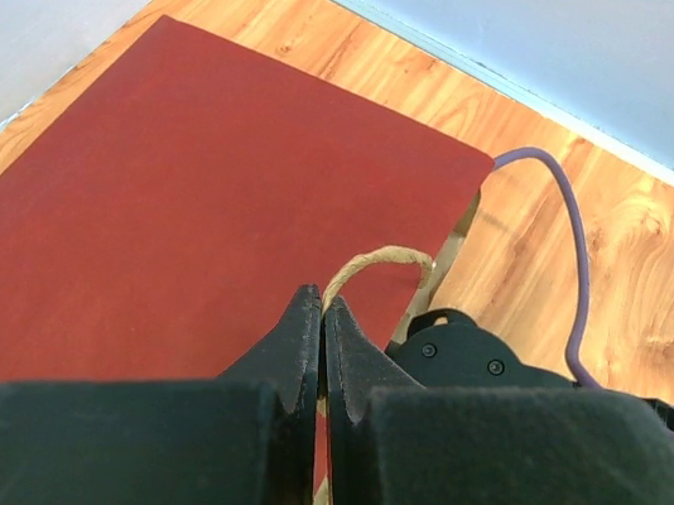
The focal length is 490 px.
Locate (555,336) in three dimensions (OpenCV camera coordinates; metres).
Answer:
(0.179, 0.068, 0.407)

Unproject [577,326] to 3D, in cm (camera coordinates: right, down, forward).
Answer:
(19.7, 6.0, 40.9)

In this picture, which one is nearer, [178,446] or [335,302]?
[178,446]

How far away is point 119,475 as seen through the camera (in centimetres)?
3.1

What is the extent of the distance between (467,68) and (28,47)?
1.438 ft

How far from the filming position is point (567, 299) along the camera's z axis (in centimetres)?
41.9

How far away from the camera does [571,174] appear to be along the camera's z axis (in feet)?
1.528

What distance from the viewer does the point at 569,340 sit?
402mm

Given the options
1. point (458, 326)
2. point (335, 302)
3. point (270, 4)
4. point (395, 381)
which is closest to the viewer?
point (395, 381)

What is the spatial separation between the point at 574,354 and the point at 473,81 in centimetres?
27.8

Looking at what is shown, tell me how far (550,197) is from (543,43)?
17.6 cm

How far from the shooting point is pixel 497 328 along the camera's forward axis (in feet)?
1.330

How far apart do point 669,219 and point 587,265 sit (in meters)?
0.101

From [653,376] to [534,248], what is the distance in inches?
5.36

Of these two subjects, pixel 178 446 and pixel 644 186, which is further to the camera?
pixel 644 186

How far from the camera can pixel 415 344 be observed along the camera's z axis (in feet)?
0.678

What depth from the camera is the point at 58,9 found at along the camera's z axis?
0.419m

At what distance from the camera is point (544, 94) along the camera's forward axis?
21.72 inches

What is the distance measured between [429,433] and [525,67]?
0.589 meters

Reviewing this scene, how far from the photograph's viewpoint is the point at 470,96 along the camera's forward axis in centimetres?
49.1

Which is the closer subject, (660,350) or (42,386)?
(42,386)

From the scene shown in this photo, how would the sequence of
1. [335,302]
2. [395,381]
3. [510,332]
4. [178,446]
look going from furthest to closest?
[510,332] > [335,302] > [395,381] > [178,446]

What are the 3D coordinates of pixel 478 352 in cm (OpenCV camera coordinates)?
(5.6, 4.0, 19.8)
